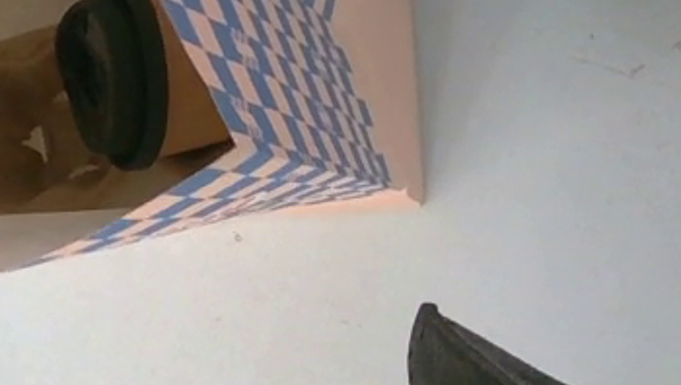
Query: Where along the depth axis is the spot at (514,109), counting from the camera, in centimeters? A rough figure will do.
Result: The spot at (514,109) sits about 44 cm away.
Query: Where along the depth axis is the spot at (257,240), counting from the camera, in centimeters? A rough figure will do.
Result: The spot at (257,240) sits about 46 cm away.
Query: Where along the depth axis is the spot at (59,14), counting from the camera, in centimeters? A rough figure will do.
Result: The spot at (59,14) sits about 48 cm away.
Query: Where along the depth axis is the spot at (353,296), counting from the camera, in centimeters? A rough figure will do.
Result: The spot at (353,296) sits about 45 cm away.
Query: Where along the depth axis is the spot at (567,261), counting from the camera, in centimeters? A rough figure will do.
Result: The spot at (567,261) sits about 43 cm away.
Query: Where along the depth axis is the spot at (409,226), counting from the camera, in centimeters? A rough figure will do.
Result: The spot at (409,226) sits about 45 cm away.
